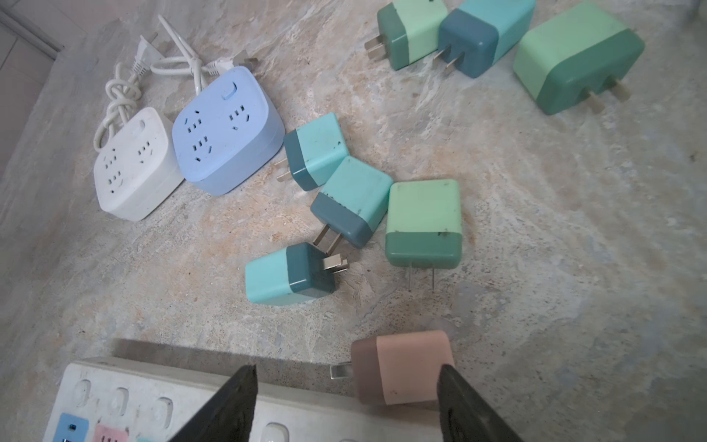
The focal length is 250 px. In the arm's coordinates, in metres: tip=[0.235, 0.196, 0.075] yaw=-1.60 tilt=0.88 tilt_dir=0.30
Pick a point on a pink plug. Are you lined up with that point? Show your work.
Pink plug: pixel (405, 367)
Where the gripper would land, going straight down: (361, 369)
Error right in the picture ≈ 0.022 m
Error up in the picture ≈ 0.002 m
Picture right, in the arm's axes = (cos(yaw), sin(yaw)) = (cos(-1.60), sin(-1.60)) = (-0.029, -1.000)
Picture up, in the arm's axes = (-sin(yaw), cos(yaw)) = (1.000, -0.029)
Move = error right × picture right + error up × picture up = 0.022 × (-0.029, -1.000) + 0.002 × (1.000, -0.029) = (0.001, -0.022) m
New position = tip + move = (0.235, 0.196) + (0.001, -0.022) = (0.236, 0.174) m
Length of the move = √(0.001² + (-0.022)²) = 0.022 m
Lined up (within 0.02 m)? 0.022 ≥ 0.02, so no
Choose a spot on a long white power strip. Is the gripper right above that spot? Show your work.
Long white power strip: pixel (153, 394)
Where the gripper would land, going straight down: (361, 369)
Error right in the picture ≈ -0.144 m
Error up in the picture ≈ -0.019 m
Picture right, in the arm's axes = (cos(yaw), sin(yaw)) = (cos(-1.60), sin(-1.60)) = (-0.029, -1.000)
Picture up, in the arm's axes = (-sin(yaw), cos(yaw)) = (1.000, -0.029)
Move = error right × picture right + error up × picture up = -0.144 × (-0.029, -1.000) + (-0.019) × (1.000, -0.029) = (-0.015, 0.145) m
New position = tip + move = (0.235, 0.196) + (-0.015, 0.145) = (0.220, 0.341) m
Length of the move = √((-0.015)² + 0.145²) = 0.146 m
Lined up (within 0.02 m)? 0.146 ≥ 0.02, so no
